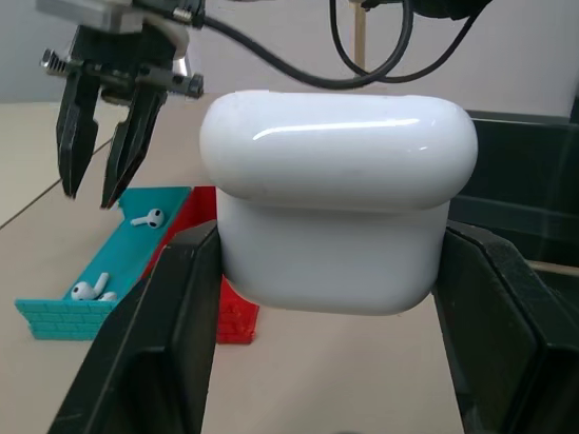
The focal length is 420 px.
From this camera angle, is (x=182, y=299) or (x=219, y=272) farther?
(x=219, y=272)

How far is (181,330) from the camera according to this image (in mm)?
64

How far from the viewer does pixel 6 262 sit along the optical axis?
0.336m

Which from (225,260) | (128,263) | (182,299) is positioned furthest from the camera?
(128,263)

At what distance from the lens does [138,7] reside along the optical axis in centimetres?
19.8

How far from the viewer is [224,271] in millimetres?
96

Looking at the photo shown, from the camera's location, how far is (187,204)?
328 millimetres

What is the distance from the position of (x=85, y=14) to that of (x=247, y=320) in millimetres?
177

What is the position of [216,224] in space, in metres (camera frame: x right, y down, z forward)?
(-0.017, 0.002, 0.096)

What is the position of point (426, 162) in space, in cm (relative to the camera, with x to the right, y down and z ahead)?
(2.3, -0.9, 7.0)

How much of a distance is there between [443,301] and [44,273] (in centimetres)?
31.7

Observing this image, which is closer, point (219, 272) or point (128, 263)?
point (219, 272)

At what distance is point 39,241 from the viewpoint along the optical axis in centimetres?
36.0

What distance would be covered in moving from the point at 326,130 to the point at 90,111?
0.218 metres

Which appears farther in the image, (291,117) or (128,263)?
(128,263)

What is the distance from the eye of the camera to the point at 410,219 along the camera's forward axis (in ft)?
0.268

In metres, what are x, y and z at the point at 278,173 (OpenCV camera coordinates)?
(-0.002, -0.008, 0.074)

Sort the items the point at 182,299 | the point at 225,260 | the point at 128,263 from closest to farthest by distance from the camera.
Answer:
1. the point at 182,299
2. the point at 225,260
3. the point at 128,263

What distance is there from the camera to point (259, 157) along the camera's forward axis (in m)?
0.073

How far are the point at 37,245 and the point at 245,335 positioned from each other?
22.7 centimetres

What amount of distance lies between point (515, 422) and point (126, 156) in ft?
0.834

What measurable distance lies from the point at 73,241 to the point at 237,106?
1.082 ft

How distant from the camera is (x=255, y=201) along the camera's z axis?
3.15 inches
